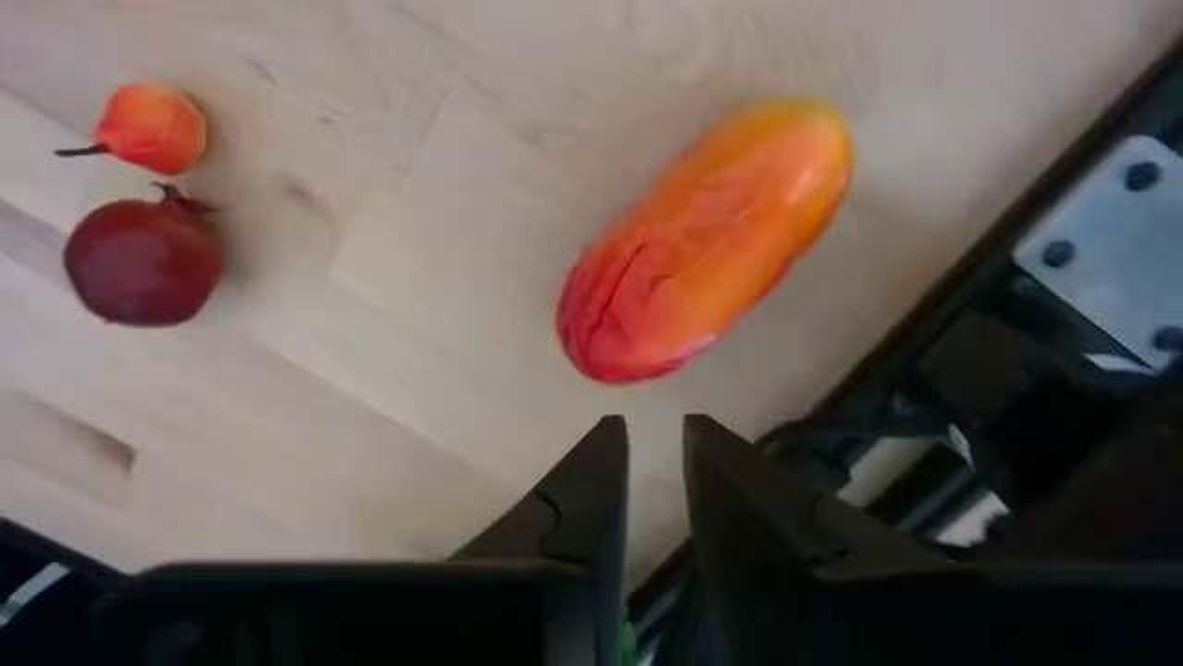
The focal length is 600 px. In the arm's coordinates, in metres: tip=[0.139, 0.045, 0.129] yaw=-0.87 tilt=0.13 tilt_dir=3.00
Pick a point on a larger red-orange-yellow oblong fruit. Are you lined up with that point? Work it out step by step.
Larger red-orange-yellow oblong fruit: at (695, 252)
Where the gripper would land: (655, 276)
Error right in the picture ≈ 0.013 m
Error up in the picture ≈ 0.007 m
Picture right, in the arm's axes = (cos(yaw), sin(yaw)) = (cos(-0.87), sin(-0.87)) = (0.645, -0.764)
Picture up, in the arm's axes = (-sin(yaw), cos(yaw)) = (0.764, 0.645)
Move = error right × picture right + error up × picture up = 0.013 × (0.645, -0.764) + 0.007 × (0.764, 0.645) = (0.014, -0.005) m
Goal = tip + move = (0.139, 0.045) + (0.014, -0.005) = (0.153, 0.040) m
Distance to move = √(0.014² + (-0.005)²) = 0.015 m
Lined up (within 0.02 m)? 0.015 < 0.02, so yes
